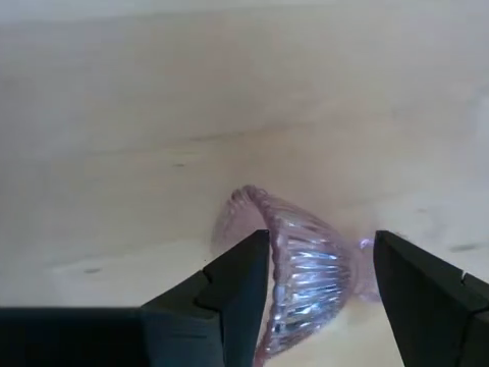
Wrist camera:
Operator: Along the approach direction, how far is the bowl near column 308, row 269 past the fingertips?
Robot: It's 3.8 cm.
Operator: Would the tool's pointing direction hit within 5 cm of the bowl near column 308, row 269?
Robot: Yes
